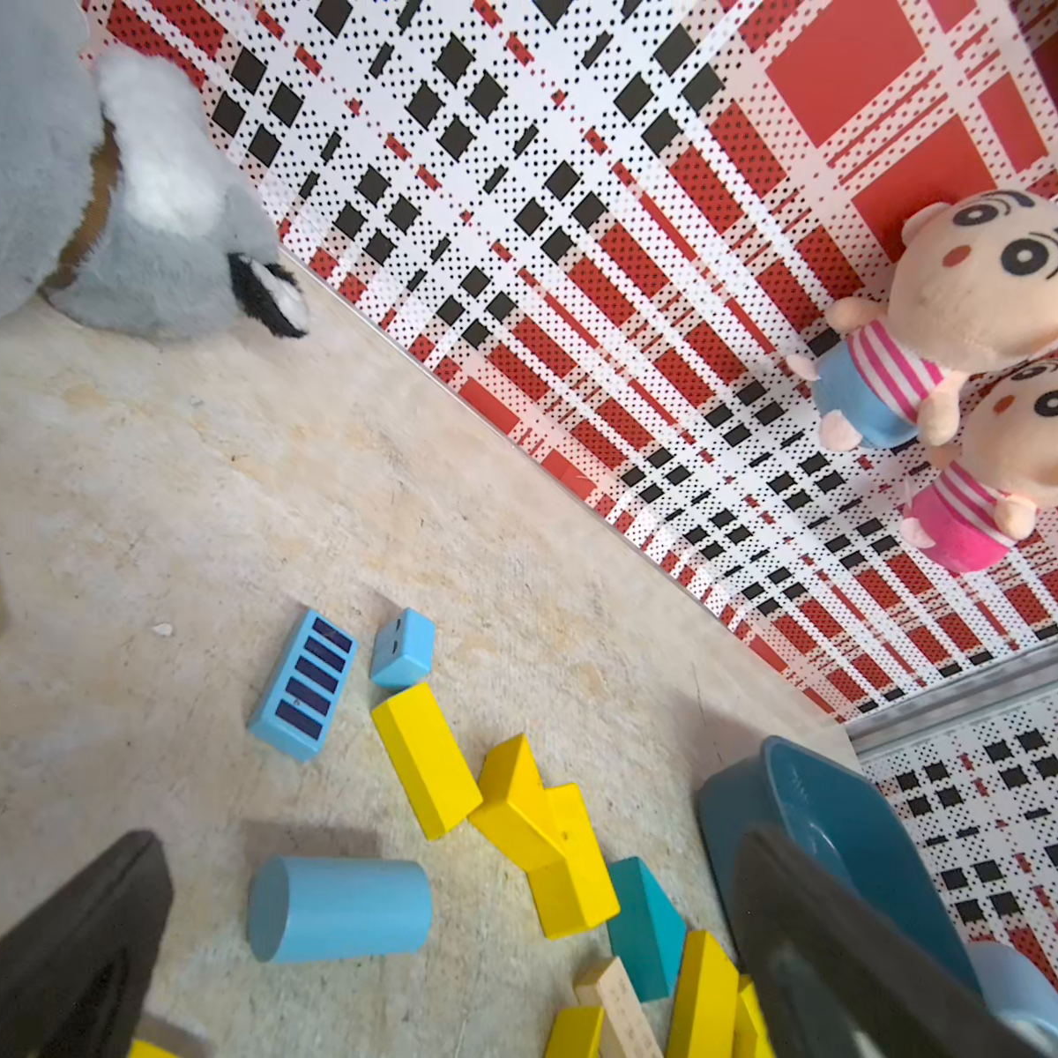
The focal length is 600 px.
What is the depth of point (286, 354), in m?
0.396
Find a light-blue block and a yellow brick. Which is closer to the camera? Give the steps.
Light-blue block: pixel (300, 703), depth: about 24.8 cm
Yellow brick: pixel (517, 821), depth: about 28.4 cm
Depths: 24.8 < 28.4
Answer: light-blue block
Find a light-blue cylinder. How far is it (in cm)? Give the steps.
Location: (329, 909)
Endpoints: (249, 909), (432, 909)
Apparent span = 432 - 249 = 183 px
Real span: about 6.5 cm
Distance = focal length * real span / apparent span = 600 * 6.5 / 183 = 21.3 cm
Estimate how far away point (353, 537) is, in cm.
34.7
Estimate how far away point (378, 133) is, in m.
0.454
